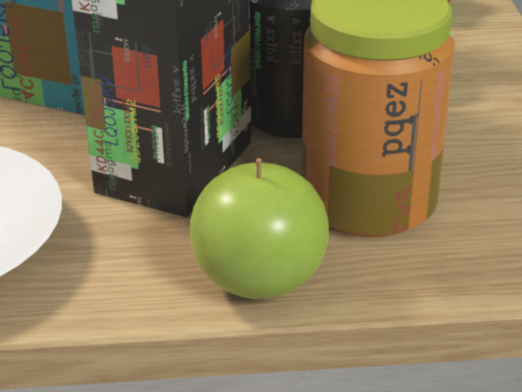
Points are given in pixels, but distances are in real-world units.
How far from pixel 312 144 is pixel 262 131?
11.3cm

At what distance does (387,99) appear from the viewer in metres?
0.53

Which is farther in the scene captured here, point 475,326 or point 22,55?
point 22,55

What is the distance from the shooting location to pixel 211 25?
57.2cm

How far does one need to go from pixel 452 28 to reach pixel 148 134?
31.3 cm

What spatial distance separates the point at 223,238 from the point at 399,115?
0.362 feet

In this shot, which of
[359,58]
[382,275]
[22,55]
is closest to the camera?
[359,58]

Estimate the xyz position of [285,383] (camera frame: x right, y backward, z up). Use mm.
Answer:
(32, -1369, -240)

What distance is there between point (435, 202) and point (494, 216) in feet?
0.12

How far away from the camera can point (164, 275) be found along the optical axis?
56.0 cm

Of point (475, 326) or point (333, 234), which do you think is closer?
point (475, 326)

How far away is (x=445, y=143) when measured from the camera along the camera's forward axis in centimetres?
66.6

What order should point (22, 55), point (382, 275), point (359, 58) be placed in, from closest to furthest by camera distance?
1. point (359, 58)
2. point (382, 275)
3. point (22, 55)

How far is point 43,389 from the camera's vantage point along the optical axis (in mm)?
1361

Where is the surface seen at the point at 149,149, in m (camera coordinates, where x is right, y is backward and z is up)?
(-0.061, -0.585, 0.026)

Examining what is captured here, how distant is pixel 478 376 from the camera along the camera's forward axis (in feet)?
4.52

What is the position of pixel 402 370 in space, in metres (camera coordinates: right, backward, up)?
(0.184, -1.387, -0.227)

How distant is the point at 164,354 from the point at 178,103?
13.1 centimetres

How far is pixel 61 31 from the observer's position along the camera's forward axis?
66.5 cm

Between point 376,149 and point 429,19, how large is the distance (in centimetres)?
7.1

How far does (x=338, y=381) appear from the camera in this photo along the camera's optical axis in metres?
1.37

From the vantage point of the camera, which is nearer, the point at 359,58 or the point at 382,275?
the point at 359,58

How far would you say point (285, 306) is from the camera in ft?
1.77
